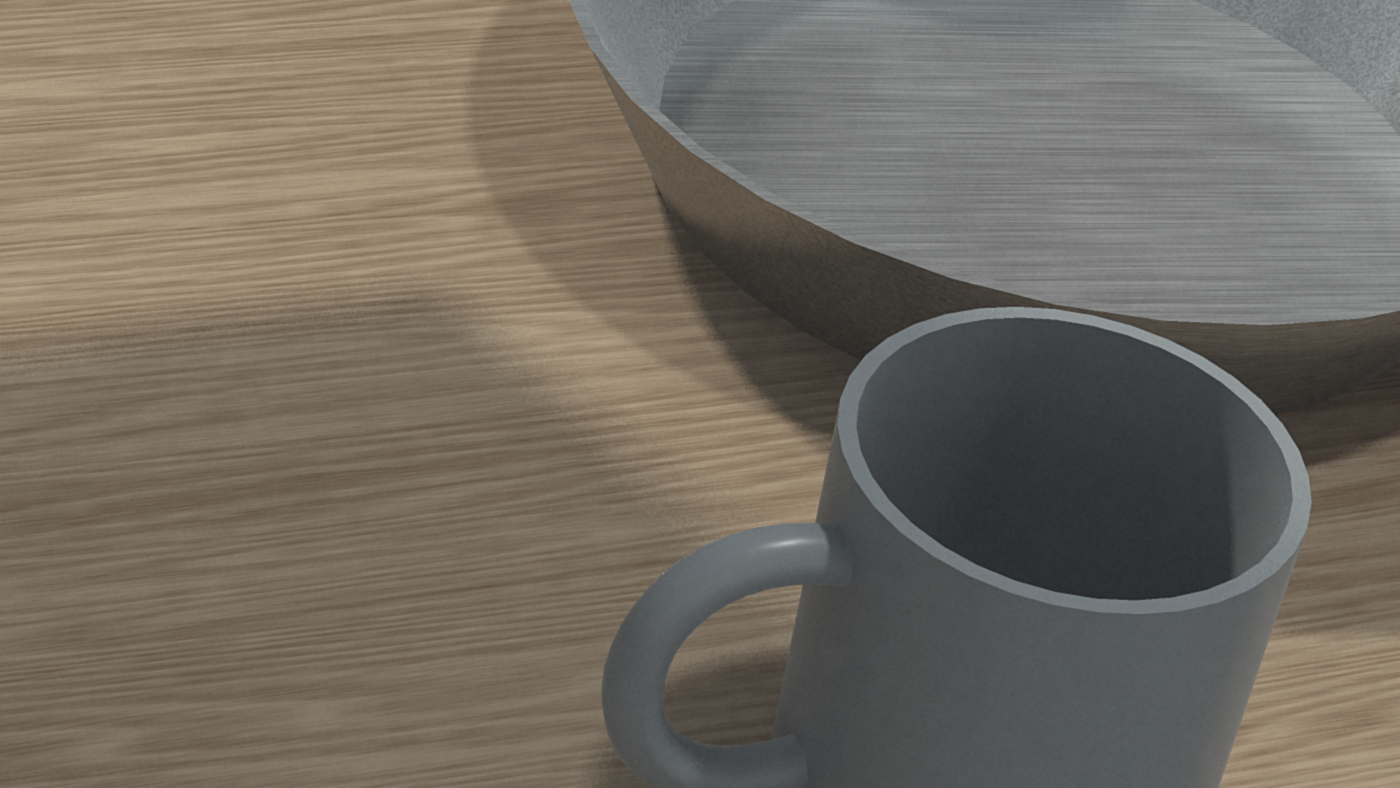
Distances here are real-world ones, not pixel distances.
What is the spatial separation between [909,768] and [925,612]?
0.104 ft

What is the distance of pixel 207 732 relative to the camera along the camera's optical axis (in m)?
0.505

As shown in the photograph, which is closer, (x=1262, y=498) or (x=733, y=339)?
(x=1262, y=498)

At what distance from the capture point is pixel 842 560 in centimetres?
45.4

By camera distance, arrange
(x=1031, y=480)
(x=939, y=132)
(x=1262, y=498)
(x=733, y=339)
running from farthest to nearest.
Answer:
(x=939, y=132) → (x=733, y=339) → (x=1031, y=480) → (x=1262, y=498)

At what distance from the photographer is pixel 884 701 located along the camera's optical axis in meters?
0.459

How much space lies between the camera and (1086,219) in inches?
26.03

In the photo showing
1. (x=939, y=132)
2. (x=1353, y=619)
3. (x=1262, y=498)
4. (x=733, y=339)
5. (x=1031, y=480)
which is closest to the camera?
(x=1262, y=498)

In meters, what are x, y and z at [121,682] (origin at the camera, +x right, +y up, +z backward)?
(-0.102, -0.051, -0.511)

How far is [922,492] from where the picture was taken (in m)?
0.509

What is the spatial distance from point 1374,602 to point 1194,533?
9.1 cm

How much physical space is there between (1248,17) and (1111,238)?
0.116m

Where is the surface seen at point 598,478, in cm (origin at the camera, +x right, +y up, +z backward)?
(-2.0, -1.7, -57.3)

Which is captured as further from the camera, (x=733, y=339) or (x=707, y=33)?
(x=707, y=33)

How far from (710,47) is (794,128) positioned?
0.123 feet

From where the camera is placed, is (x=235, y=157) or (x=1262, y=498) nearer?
(x=1262, y=498)

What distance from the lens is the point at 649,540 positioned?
0.560 meters

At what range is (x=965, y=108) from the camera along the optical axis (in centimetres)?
69.2

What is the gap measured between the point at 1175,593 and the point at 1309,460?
11.2 centimetres

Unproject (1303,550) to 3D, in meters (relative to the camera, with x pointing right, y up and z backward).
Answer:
(0.121, -0.032, -0.584)

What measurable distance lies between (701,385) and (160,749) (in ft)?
0.495

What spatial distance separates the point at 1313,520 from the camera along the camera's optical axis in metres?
0.592

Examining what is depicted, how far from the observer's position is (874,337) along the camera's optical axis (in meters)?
0.601
